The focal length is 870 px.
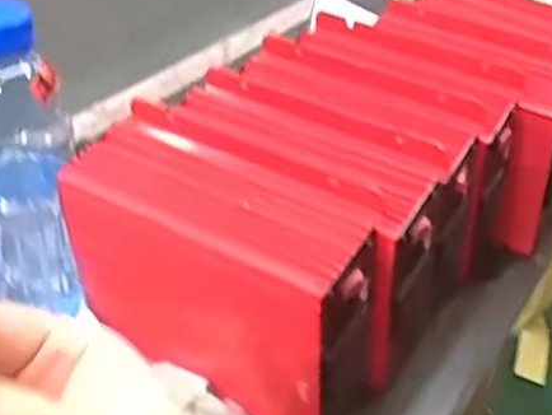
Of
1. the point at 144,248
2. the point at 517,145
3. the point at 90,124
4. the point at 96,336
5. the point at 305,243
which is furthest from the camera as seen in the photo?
the point at 90,124

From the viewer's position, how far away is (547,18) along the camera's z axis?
0.661 meters

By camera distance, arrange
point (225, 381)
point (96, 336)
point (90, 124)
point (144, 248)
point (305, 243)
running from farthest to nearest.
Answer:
1. point (90, 124)
2. point (225, 381)
3. point (144, 248)
4. point (305, 243)
5. point (96, 336)

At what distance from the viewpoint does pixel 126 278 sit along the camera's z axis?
0.504 meters

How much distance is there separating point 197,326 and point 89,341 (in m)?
0.233

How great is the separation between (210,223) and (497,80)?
0.253 metres

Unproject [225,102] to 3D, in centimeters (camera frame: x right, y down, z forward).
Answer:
(-3.0, -6.4, 52.6)

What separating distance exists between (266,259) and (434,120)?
172mm

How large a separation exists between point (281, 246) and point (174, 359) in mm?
144

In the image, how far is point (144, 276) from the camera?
0.497 metres

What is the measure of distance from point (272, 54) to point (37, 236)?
194 mm

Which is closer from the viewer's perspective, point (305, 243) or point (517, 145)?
point (305, 243)

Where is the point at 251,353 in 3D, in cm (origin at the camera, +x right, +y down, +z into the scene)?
(-1.4, 8.3, 50.0)

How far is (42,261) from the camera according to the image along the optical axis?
53.3 centimetres

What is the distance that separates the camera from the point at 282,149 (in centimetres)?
50.6

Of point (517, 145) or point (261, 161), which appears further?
point (517, 145)

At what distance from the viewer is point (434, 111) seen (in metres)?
0.535

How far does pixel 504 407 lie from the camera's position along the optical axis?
145.8cm

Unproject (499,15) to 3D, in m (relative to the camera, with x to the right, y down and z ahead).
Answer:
(0.177, -0.152, 0.683)

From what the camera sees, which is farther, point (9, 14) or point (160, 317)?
point (160, 317)

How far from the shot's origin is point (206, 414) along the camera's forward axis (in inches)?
19.25

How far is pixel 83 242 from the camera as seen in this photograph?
19.62 inches

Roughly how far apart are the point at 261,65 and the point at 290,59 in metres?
0.021
